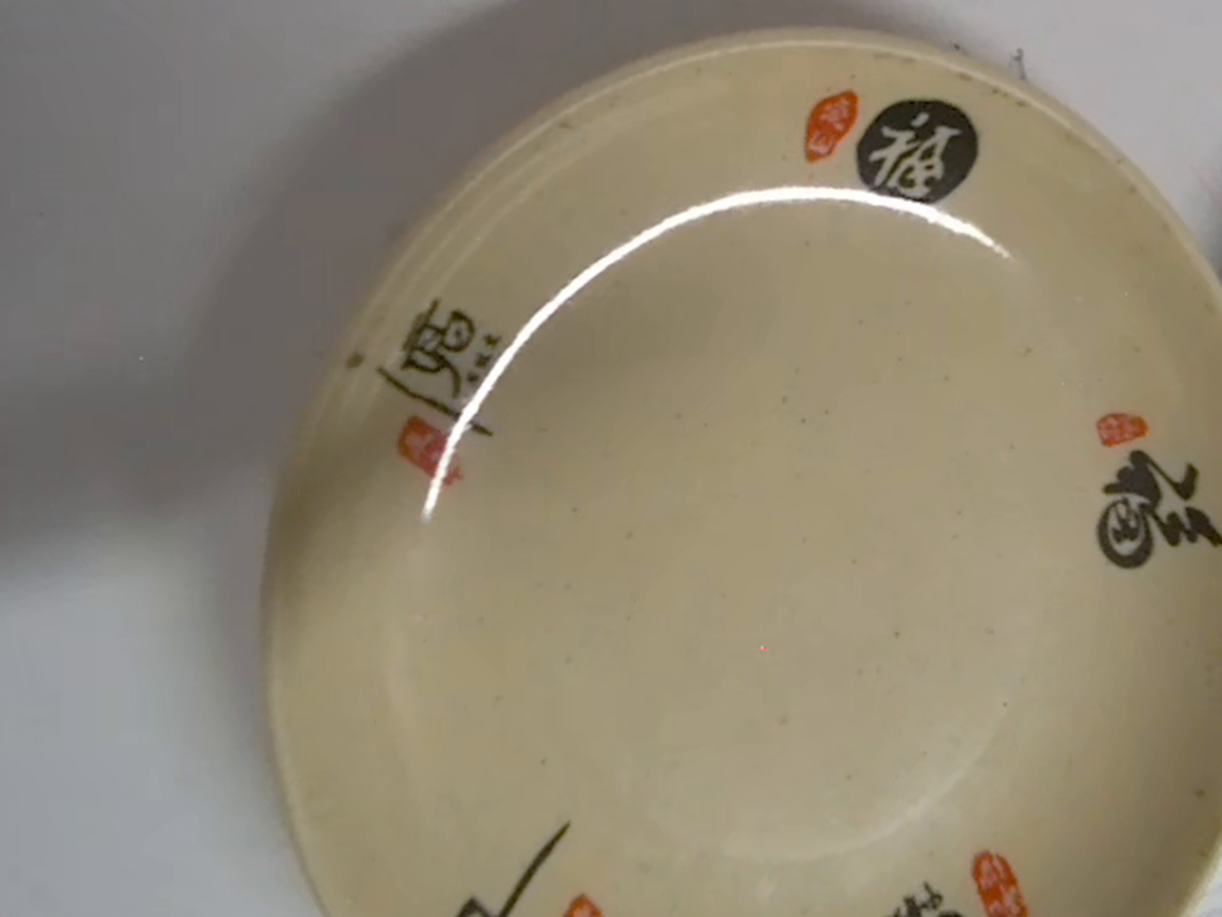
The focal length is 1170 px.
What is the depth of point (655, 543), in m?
0.17
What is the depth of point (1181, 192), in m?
0.20
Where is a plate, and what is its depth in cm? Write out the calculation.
Pixel: (775, 553)
Edges: (354, 321), (1200, 885)
Size in the image = √((1200 - 354)² + (885 - 321)²) = 1017 px
True size ≈ 14.9 cm
Distance from the camera = focal length · true size / size in the image = 1170 · 14.9 / 1017 = 17.1 cm
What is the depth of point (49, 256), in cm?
15.1
